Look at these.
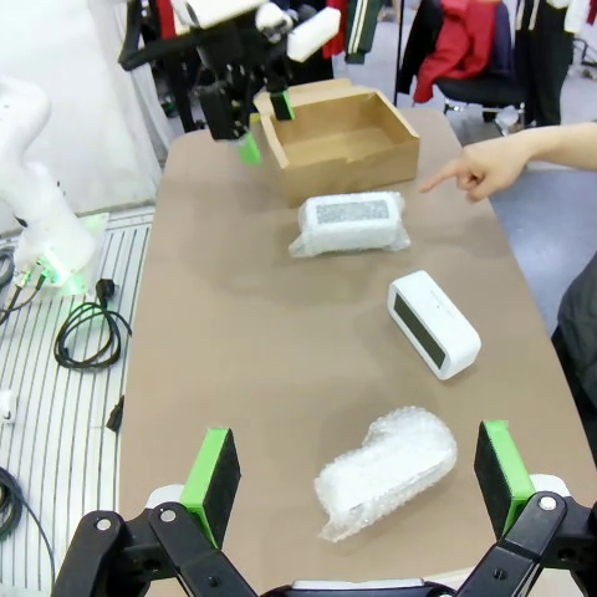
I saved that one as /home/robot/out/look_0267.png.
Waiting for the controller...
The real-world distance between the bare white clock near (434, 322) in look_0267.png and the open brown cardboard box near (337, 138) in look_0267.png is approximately 0.508 m.
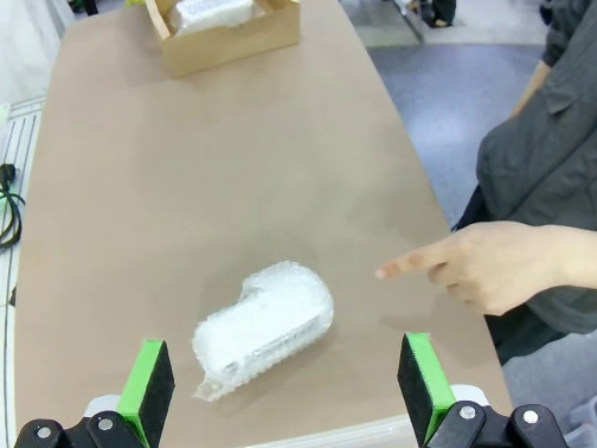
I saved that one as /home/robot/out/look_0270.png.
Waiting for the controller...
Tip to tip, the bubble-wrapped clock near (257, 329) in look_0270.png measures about 0.147 m.
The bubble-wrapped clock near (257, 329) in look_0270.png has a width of 0.073 m.
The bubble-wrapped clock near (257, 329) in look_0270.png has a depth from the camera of 0.408 m.
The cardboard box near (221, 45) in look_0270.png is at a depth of 0.689 m.
